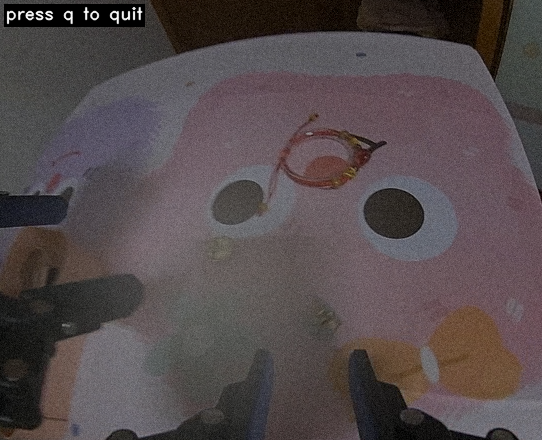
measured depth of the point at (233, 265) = 20.2 centimeters
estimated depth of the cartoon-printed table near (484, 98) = 24.7 centimeters
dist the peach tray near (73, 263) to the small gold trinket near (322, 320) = 18.5 centimeters
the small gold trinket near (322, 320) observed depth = 16.6 centimeters
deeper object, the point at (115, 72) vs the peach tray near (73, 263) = The point at (115, 72)
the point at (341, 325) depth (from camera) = 16.2 centimeters
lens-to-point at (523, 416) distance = 10.1 centimeters
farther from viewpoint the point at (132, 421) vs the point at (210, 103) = The point at (210, 103)
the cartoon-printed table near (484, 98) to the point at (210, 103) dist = 29.2 centimeters
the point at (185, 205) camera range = 24.5 centimeters
